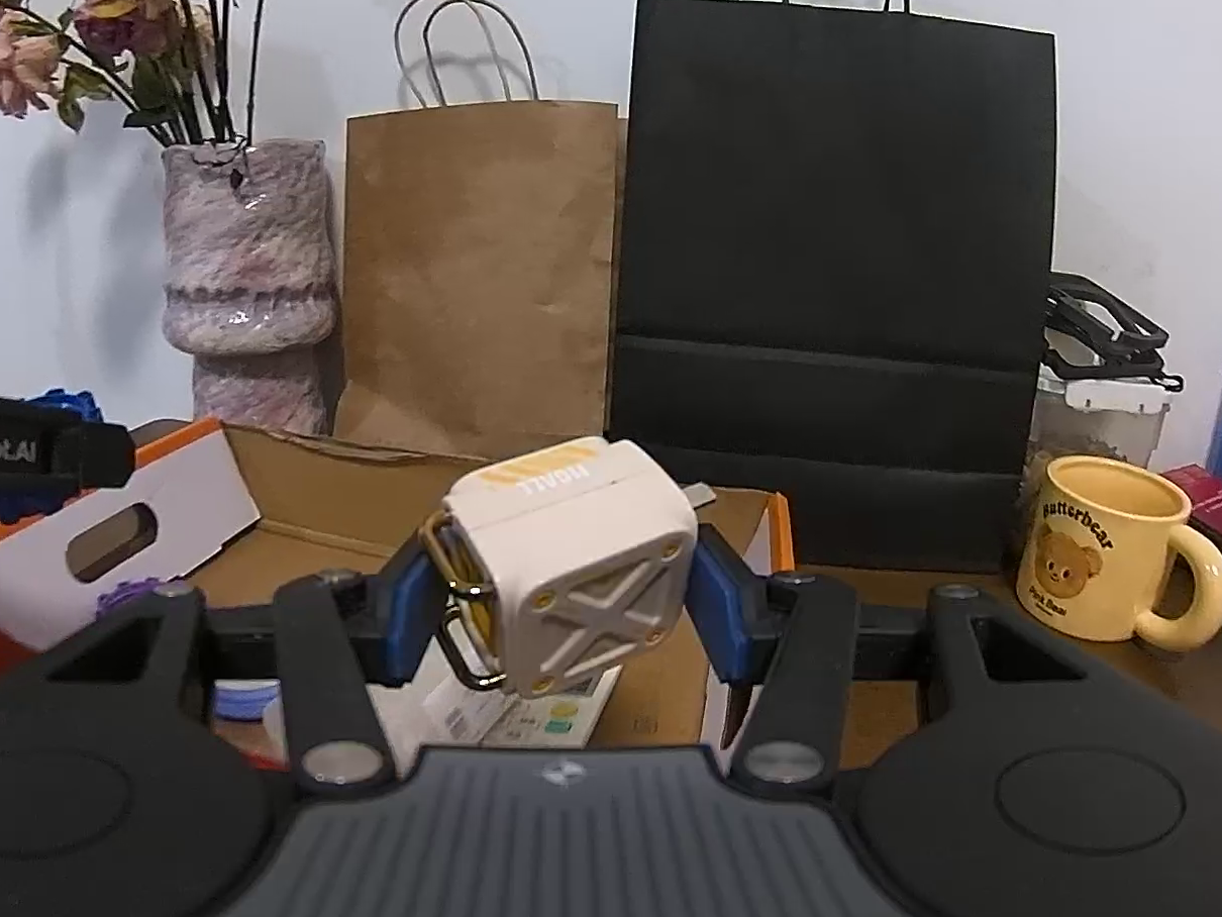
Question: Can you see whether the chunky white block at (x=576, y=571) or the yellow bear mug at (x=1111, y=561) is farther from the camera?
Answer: yellow bear mug

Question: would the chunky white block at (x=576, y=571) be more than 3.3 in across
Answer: no

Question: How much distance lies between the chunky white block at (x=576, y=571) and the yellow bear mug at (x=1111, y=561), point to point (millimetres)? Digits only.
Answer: 349

